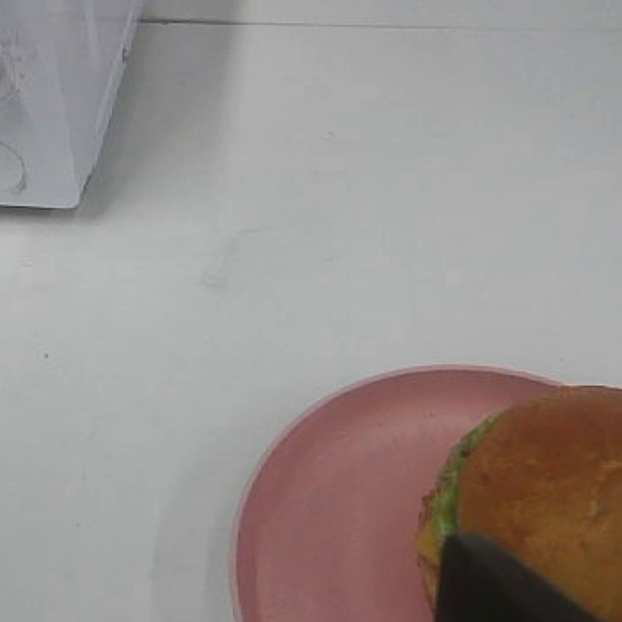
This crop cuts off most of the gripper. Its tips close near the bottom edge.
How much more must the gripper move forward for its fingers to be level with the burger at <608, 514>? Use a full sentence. The gripper's remaining advance to be level with the burger at <608, 514> is 5.4 in.
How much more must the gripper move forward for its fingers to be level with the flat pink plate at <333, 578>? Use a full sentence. The gripper's remaining advance to be level with the flat pink plate at <333, 578> is 8.1 in.
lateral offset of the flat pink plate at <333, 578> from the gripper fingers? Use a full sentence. To be in line with the flat pink plate at <333, 578>, the fingertips should slide 2.5 in right.
